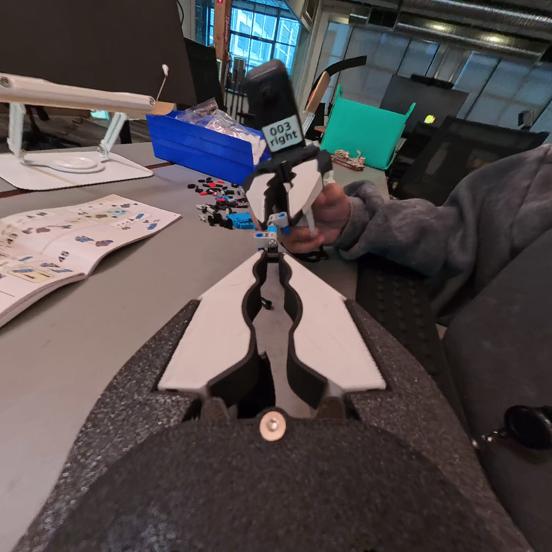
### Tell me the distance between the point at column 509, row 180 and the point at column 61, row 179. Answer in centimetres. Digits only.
66.8

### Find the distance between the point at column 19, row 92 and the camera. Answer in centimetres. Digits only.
28.1

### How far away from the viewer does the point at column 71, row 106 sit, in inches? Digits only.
13.1

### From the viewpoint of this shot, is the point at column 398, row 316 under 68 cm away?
Yes.

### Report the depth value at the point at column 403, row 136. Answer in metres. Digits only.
4.157

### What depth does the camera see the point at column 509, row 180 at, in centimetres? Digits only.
29.7

